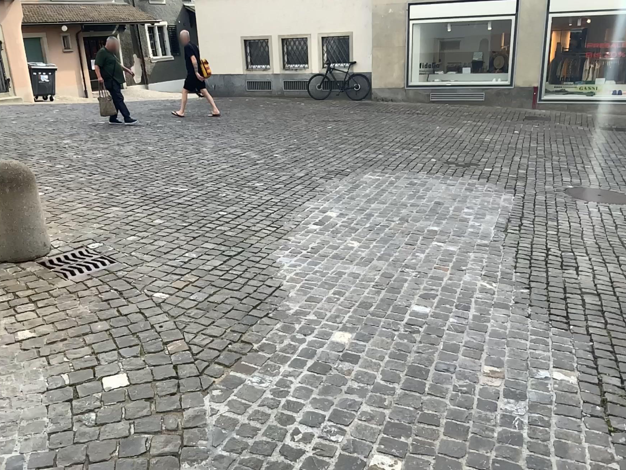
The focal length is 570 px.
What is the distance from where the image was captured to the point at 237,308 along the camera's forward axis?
3363 mm

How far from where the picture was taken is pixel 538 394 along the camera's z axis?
265cm

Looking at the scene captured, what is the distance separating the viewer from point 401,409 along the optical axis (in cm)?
248

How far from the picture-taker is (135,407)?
7.87 feet

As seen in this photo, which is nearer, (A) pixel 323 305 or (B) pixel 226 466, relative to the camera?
(B) pixel 226 466

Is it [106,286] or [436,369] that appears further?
[106,286]

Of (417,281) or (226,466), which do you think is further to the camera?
(417,281)

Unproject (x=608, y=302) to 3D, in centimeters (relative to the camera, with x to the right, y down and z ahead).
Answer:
(192, 44, 378)

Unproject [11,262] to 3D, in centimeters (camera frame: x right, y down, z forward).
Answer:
(-216, 20, 406)

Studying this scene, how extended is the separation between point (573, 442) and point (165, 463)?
1601mm

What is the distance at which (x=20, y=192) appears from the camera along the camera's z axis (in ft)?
12.9

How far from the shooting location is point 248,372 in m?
2.69

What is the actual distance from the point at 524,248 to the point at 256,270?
229 cm

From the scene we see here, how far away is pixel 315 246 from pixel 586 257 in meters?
2.20

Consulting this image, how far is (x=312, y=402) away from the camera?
250cm

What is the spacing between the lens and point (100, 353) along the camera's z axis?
9.23 ft

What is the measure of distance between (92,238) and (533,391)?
340 cm

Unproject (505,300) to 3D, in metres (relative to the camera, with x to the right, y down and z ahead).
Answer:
(1.24, 0.42, 3.72)

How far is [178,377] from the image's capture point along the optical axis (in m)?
2.62

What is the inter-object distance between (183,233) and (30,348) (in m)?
1.96

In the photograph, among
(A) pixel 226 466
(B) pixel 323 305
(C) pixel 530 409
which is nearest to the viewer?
(A) pixel 226 466

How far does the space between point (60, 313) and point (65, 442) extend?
1.23 metres

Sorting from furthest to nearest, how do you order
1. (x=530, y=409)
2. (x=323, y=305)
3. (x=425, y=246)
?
(x=425, y=246) → (x=323, y=305) → (x=530, y=409)
